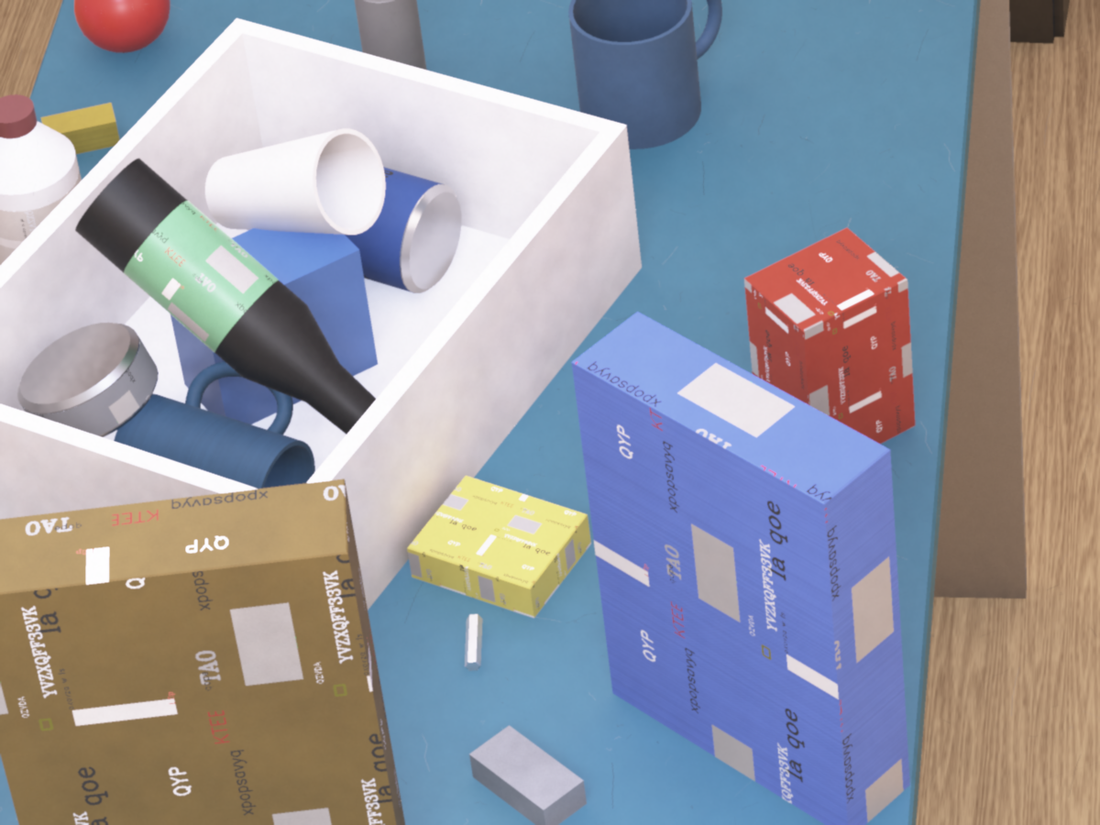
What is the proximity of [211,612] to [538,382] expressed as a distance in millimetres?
526

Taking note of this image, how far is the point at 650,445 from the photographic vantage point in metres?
2.35

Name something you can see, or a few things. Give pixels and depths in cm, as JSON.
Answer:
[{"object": "can", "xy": [90, 379], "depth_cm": 264.0}, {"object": "bottle", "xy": [219, 292], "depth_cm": 261.0}]

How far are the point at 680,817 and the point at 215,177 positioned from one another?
1.822 ft

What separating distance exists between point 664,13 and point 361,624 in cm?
78.6

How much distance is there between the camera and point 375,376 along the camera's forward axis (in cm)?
276.4

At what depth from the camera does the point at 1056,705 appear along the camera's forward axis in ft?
11.69

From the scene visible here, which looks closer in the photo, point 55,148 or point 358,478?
point 358,478

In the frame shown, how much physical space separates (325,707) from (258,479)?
336 mm

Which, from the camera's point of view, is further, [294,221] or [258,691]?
[294,221]

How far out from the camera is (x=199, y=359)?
2.72 meters

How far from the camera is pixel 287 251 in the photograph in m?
2.71

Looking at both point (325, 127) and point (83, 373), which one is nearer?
point (83, 373)

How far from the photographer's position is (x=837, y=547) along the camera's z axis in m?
2.29

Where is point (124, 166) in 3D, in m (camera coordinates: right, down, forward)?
(-0.277, -0.160, 2.773)

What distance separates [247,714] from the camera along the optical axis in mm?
2304

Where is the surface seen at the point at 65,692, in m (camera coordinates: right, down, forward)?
(-0.259, 0.150, 2.284)

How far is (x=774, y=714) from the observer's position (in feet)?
7.92
